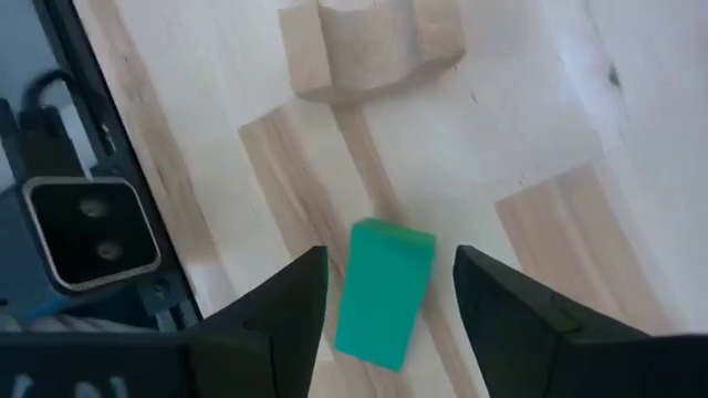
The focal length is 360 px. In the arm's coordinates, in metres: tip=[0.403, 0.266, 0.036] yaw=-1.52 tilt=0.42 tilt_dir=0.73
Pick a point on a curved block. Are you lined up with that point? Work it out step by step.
Curved block: pixel (371, 44)
Spot straight below the gripper: (398, 253)
Error right in the image ≈ -0.009 m
Error up in the image ≈ 0.070 m
Image right, in the arm's axes = (cos(yaw), sin(yaw)) = (cos(-1.52), sin(-1.52)) = (0.051, -0.999)
Image up, in the arm's axes = (-sin(yaw), cos(yaw)) = (0.999, 0.051)
Move = error right × image right + error up × image up = -0.009 × (0.051, -0.999) + 0.070 × (0.999, 0.051) = (0.069, 0.013) m
Goal = tip + move = (0.403, 0.266) + (0.069, 0.013) = (0.472, 0.279) m
Distance to move = √(0.069² + 0.013²) = 0.070 m
Lined up (within 0.02 m)? 0.070 ≥ 0.02, so no
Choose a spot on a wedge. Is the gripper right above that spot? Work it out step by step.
Wedge: pixel (383, 290)
Spot straight below the gripper: (398, 253)
Error right in the image ≈ -0.006 m
Error up in the image ≈ -0.015 m
Image right, in the arm's axes = (cos(yaw), sin(yaw)) = (cos(-1.52), sin(-1.52)) = (0.051, -0.999)
Image up, in the arm's axes = (-sin(yaw), cos(yaw)) = (0.999, 0.051)
Move = error right × image right + error up × image up = -0.006 × (0.051, -0.999) + (-0.015) × (0.999, 0.051) = (-0.015, 0.005) m
Goal = tip + move = (0.403, 0.266) + (-0.015, 0.005) = (0.388, 0.271) m
Distance to move = √((-0.015)² + 0.005²) = 0.016 m
Lined up (within 0.02 m)? 0.016 < 0.02, so yes
